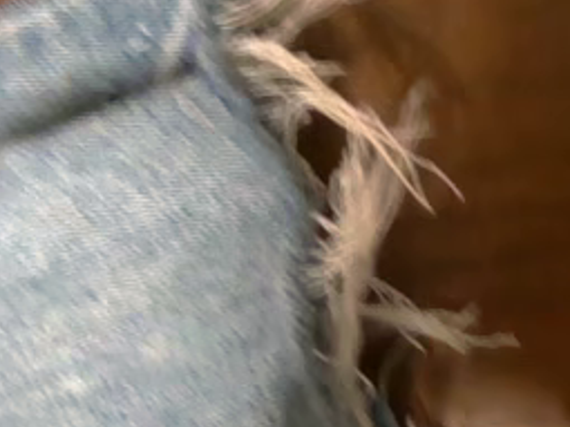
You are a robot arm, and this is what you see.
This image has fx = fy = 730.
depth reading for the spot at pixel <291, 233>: 0.115m.
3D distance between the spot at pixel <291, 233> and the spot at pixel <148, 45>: 0.038m.
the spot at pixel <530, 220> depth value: 0.107m.
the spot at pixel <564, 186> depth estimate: 0.105m.
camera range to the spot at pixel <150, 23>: 0.123m.
